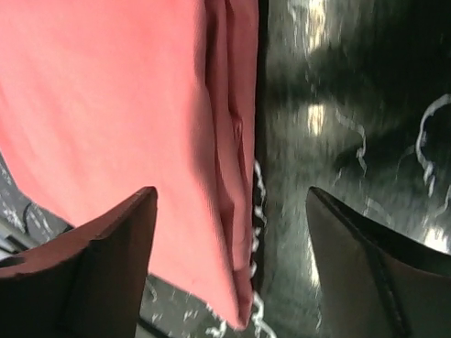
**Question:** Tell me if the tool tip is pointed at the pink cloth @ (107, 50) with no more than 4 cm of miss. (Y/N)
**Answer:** N

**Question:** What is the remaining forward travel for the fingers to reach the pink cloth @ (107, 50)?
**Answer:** It's 5.8 cm.

